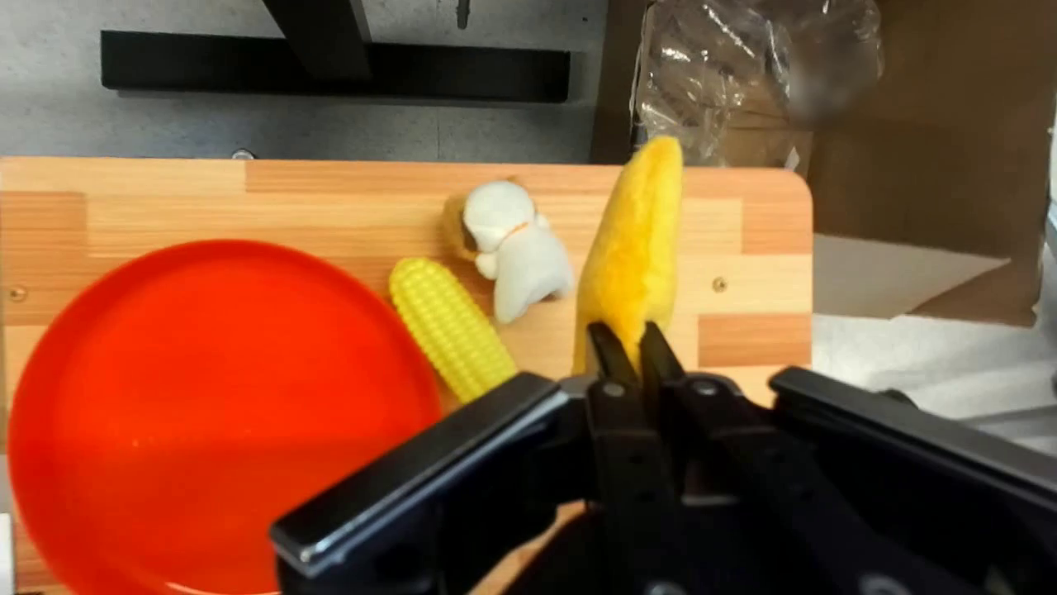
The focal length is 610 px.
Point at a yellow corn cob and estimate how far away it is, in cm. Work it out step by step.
Position in the image: (449, 327)
Opposite edges: (419, 345), (476, 304)
Span in pixels = sqrt((476 - 419)**2 + (345 - 304)**2) = 70 px
Real span ~ 3.2 cm
Depth = focal length * real span / span in pixels = 610 * 3.2 / 70 = 27.9 cm
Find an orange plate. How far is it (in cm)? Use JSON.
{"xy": [229, 374], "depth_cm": 28.1}
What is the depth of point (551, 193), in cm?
30.8
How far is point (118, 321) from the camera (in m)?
0.273
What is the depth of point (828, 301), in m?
0.674
